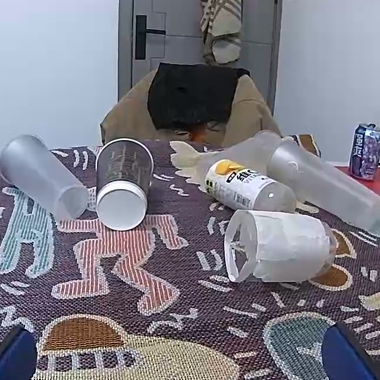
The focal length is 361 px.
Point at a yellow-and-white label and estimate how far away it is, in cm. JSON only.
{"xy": [247, 187], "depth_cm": 46.0}
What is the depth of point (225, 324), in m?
0.305
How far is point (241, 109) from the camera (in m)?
1.042
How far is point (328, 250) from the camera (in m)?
0.337
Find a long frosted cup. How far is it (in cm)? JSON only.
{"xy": [327, 190], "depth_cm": 50.5}
